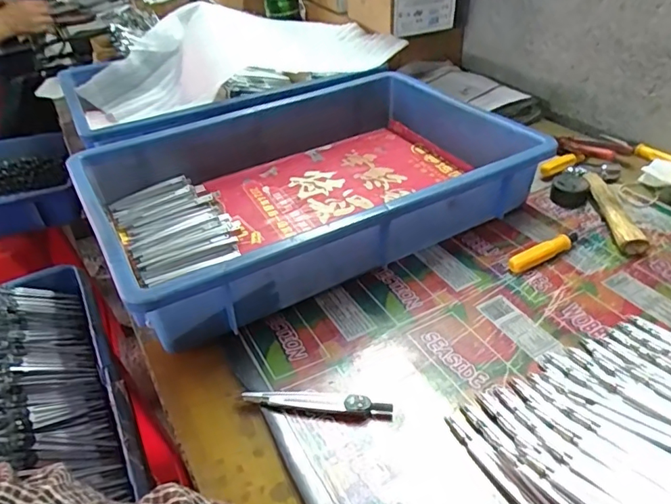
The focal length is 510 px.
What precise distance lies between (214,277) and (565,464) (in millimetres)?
258

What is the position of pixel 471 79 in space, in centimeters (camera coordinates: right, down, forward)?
(20.5, -25.9, 77.3)

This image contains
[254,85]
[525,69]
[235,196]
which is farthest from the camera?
[525,69]

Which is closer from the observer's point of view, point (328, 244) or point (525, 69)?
point (328, 244)

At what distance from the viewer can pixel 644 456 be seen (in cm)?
29.8

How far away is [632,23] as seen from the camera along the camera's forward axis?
0.608 m

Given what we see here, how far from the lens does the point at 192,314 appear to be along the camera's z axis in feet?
1.290

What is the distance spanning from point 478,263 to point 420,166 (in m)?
0.191

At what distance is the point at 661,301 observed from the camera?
44.0 centimetres

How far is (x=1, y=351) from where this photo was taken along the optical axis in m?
0.562

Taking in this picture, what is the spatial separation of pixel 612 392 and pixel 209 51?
68.5 centimetres

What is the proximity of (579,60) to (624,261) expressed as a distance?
0.325 meters

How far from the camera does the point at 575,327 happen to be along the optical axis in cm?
42.0

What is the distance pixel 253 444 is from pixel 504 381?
7.43 inches

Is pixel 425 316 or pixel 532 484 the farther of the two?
pixel 425 316

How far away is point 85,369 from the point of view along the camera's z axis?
0.580 m

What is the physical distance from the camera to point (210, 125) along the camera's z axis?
0.599m

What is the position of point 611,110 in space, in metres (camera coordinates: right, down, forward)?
(0.353, -0.180, 0.656)

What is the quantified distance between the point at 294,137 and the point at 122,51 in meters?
0.356

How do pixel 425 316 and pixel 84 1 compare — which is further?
pixel 84 1

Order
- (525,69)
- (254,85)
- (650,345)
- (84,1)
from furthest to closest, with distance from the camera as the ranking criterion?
(84,1), (525,69), (254,85), (650,345)

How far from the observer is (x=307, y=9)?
3.148 ft

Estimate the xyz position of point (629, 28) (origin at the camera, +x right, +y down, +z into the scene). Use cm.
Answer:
(35.3, -26.8, 61.7)
